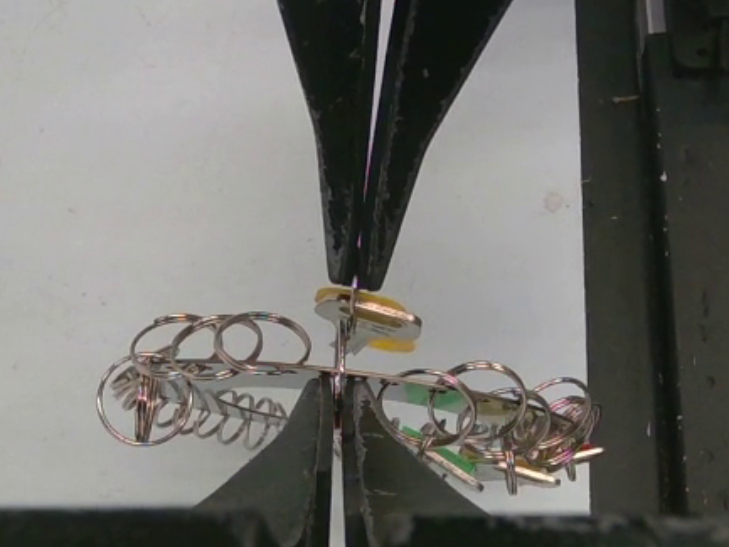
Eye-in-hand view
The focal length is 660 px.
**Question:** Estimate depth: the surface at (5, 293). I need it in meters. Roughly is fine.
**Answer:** 0.43 metres

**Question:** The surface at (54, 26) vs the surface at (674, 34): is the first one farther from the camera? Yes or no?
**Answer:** yes

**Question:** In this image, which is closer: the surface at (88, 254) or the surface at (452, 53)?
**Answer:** the surface at (452, 53)

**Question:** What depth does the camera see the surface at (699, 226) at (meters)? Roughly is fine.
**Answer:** 0.36 metres

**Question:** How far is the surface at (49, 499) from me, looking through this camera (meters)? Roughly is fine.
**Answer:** 0.37 metres

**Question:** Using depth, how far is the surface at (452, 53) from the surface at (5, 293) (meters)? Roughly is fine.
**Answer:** 0.41 metres

